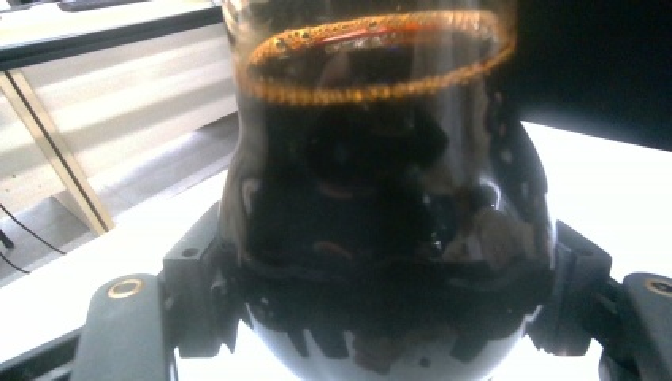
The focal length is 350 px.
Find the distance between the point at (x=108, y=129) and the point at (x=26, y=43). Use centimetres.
Close to 56.4 centimetres.
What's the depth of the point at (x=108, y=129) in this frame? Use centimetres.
I'd say 124.3 centimetres.
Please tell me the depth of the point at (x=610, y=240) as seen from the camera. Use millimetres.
Estimated at 268 millimetres.
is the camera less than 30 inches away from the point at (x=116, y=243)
Yes.
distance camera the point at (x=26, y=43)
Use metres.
The point at (x=26, y=43) sits about 0.715 metres away.
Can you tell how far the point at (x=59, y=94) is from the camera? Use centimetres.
I'd estimate 109.8 centimetres.
